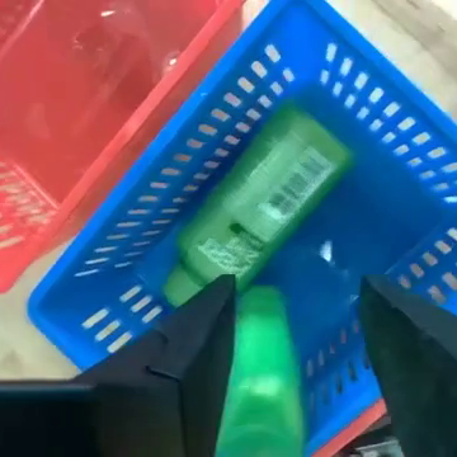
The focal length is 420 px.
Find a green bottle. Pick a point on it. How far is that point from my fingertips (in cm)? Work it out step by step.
Where the fingertips would meet: pixel (308, 297), depth ~ 10.9 cm
Green bottle: pixel (292, 164), depth ~ 16.0 cm
Ahead = object depth - fingertip depth = 16.0 - 10.9 = 5.1 cm
Right of the fingertips ~ -0.1 cm
Down from the fingertips ~ -4.3 cm
Total distance = sqrt(ahead**2 + right**2 + down**2) = sqrt(5.1**2 + (-0.1)**2 + (-4.3)**2) = 6.7 cm
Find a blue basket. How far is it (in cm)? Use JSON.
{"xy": [428, 217], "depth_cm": 17.7}
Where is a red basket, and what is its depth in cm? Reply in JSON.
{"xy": [24, 90], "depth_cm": 20.3}
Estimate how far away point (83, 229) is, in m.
0.15
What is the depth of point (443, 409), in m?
0.07
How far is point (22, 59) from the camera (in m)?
0.20
